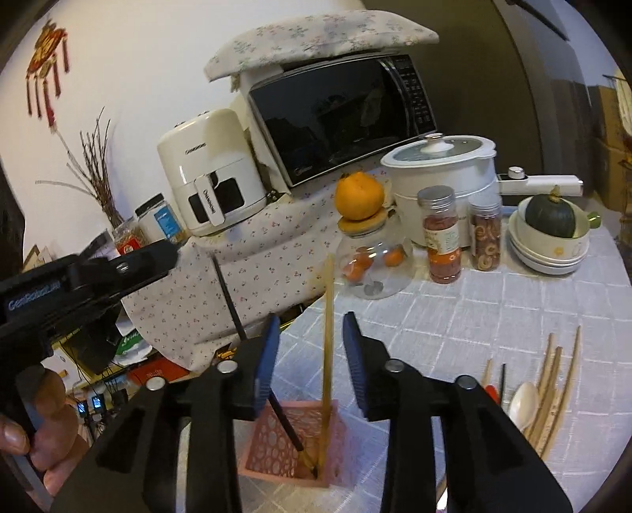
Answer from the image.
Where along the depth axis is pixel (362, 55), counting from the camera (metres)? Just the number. 0.414
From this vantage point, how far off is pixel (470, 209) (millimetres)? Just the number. 308
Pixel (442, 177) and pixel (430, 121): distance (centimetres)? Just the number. 34.2
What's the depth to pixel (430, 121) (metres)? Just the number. 0.520
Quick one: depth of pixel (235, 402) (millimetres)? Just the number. 64
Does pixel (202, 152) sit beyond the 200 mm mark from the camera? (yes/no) Yes.
